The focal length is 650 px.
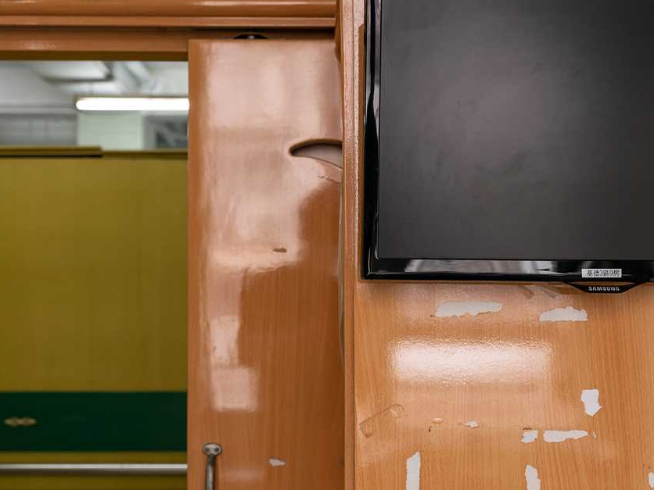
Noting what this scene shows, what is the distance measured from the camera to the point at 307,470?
4.89 ft

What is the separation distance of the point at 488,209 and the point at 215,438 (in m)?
0.88

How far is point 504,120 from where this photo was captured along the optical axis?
97 centimetres

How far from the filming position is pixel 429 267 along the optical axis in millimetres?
969

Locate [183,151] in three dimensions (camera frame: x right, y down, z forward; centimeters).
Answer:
(-56, -37, 265)

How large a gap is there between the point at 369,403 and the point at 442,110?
0.47 metres

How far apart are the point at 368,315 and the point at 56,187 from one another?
2.02 metres

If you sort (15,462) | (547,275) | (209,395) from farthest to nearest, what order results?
(15,462) → (209,395) → (547,275)

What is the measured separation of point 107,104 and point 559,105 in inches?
158

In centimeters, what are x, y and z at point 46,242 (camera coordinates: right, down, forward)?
(-111, -1, 267)

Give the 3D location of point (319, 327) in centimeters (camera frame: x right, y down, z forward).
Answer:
(-2, 20, 151)

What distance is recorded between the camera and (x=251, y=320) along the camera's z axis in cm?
152

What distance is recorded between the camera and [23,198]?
8.80 ft

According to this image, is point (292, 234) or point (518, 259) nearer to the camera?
point (518, 259)

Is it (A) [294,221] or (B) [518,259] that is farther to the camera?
(A) [294,221]

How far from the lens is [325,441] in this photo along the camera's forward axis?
1.49 meters

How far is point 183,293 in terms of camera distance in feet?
8.49

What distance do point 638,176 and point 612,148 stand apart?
0.19 feet

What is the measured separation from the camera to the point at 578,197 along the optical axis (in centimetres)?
96

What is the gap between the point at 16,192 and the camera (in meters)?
2.68

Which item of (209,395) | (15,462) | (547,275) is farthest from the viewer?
(15,462)

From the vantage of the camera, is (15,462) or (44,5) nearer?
(44,5)

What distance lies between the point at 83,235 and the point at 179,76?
2216 millimetres
